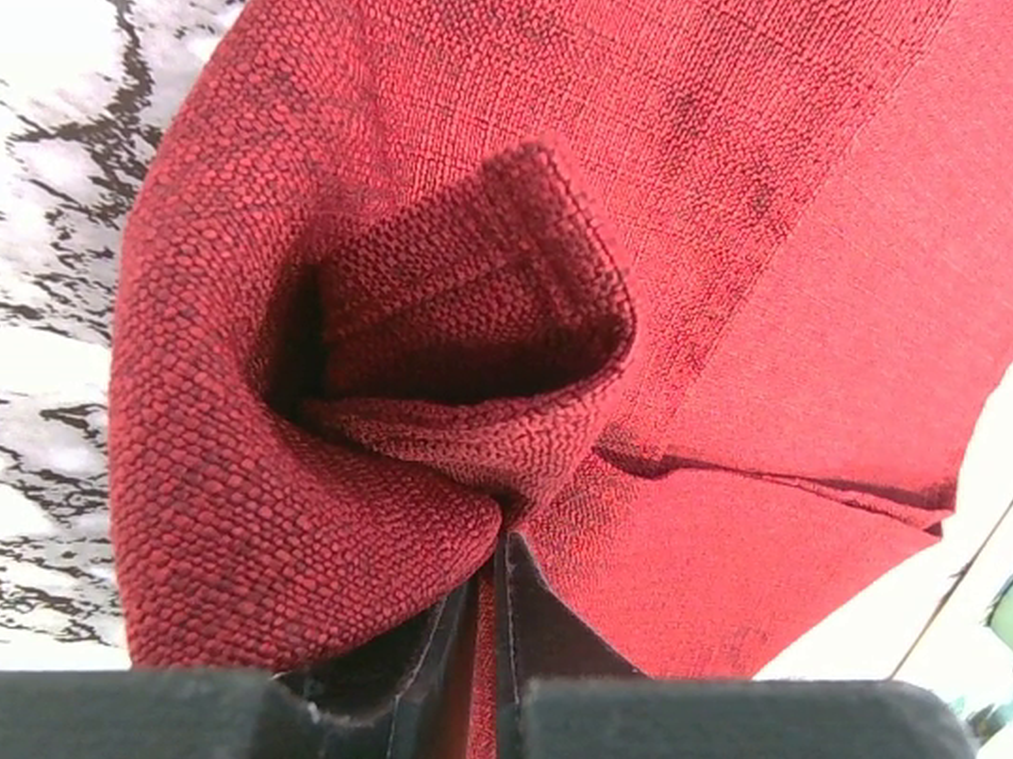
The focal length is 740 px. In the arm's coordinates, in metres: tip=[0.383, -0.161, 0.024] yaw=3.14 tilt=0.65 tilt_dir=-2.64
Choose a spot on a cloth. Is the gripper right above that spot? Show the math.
Cloth: at (659, 286)
Spot straight below the gripper: (464, 526)
Offset right in the picture ≈ 0.045 m
Offset up in the picture ≈ 0.043 m
Picture right, in the arm's axes = (cos(yaw), sin(yaw)) = (cos(3.14), sin(3.14)) = (-1.000, 0.002)
Picture up, in the arm's axes = (-sin(yaw), cos(yaw)) = (-0.002, -1.000)
Move = offset right × picture right + offset up × picture up = 0.045 × (-1.000, 0.002) + 0.043 × (-0.002, -1.000) = (-0.045, -0.043) m
New position = tip + move = (0.383, -0.161) + (-0.045, -0.043) = (0.338, -0.204) m
Length of the move = √((-0.045)² + (-0.043)²) = 0.062 m
Lined up (within 0.02 m)? 0.062 ≥ 0.02, so no
